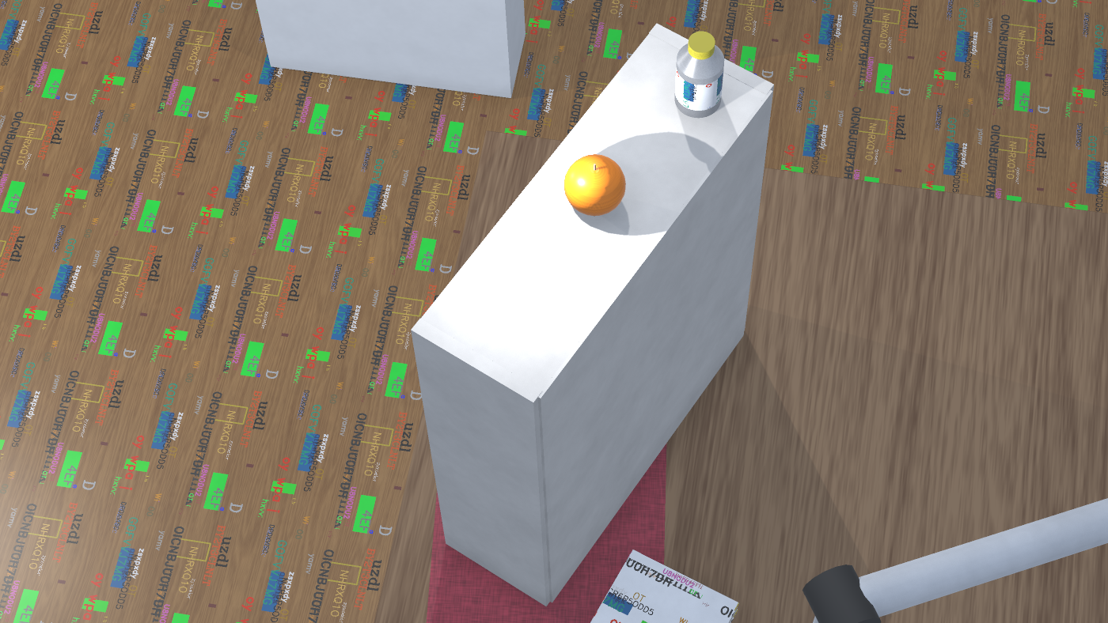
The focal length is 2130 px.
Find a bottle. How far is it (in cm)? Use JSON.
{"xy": [699, 76], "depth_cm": 240.0}
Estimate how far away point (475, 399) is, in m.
2.385
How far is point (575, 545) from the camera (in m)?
2.766
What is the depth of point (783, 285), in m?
3.042
